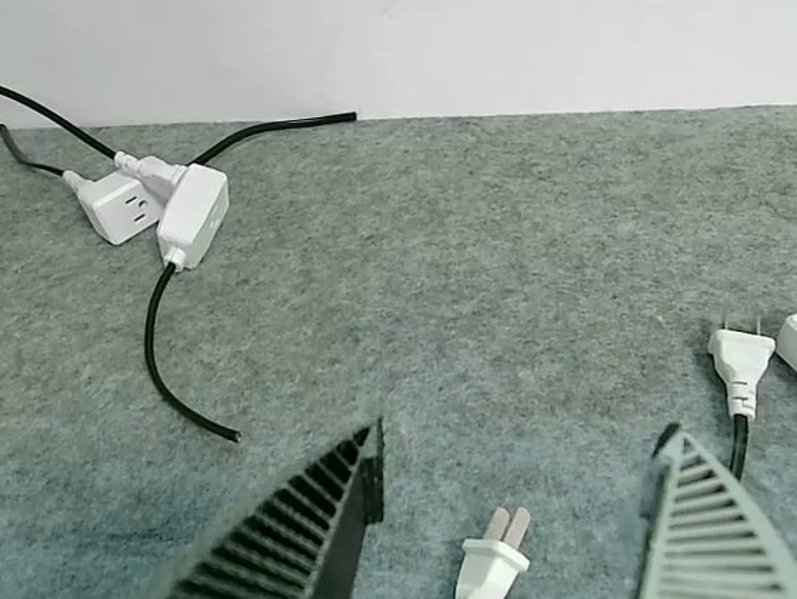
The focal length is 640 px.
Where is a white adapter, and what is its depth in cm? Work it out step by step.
Location: (119, 206)
Edges: (86, 213), (138, 180)
Apparent size = sqrt((138 - 86)^2 + (213 - 180)^2) = 62 px
Actual size ≈ 3.1 cm
Depth = focal length * actual size / apparent size = 640 * 3.1 / 62 = 32.0 cm
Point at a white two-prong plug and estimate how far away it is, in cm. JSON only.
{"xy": [493, 563], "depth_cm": 20.5}
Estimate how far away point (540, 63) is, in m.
0.39
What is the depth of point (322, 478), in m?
0.11
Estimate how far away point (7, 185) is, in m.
0.40
